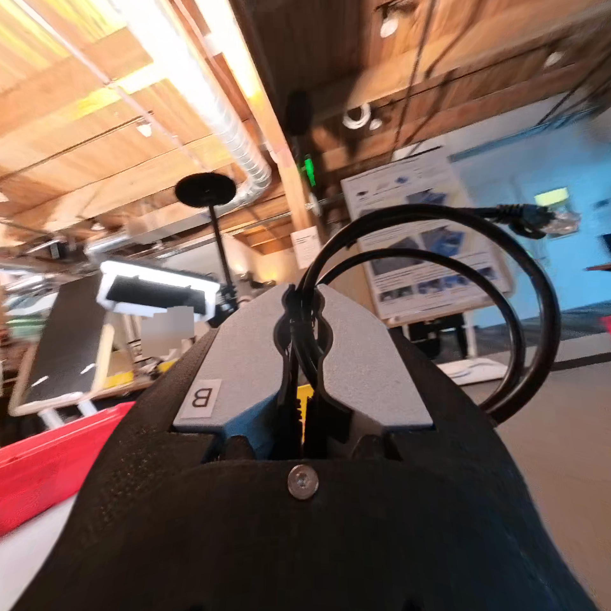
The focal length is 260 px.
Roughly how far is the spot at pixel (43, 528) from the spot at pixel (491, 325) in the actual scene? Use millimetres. Roughly 5328 mm.
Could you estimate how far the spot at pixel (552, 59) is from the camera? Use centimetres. Its depth is about 309.4 cm.
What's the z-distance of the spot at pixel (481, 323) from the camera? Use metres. Close to 4.380 m.
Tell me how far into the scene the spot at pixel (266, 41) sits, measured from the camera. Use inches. Around 92.2 in.
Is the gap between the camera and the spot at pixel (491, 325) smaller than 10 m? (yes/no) yes
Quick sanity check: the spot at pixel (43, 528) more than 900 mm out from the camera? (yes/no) no
